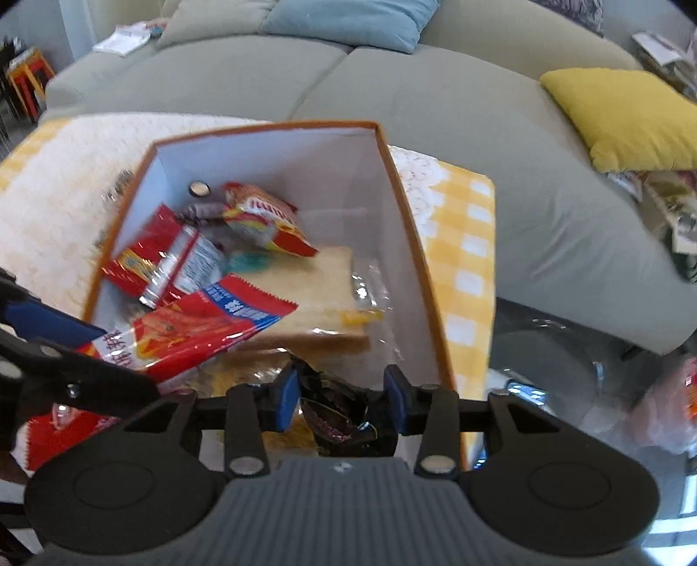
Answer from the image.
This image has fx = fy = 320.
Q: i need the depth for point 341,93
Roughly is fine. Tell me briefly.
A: Looking through the camera, point 341,93 is about 20 inches away.
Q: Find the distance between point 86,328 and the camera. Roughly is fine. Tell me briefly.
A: The distance between the lens and point 86,328 is 5 inches.
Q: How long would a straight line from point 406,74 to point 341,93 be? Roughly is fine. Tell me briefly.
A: The Euclidean distance from point 406,74 to point 341,93 measures 6 inches.
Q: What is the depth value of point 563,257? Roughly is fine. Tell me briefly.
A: The picture puts point 563,257 at a depth of 19 inches.
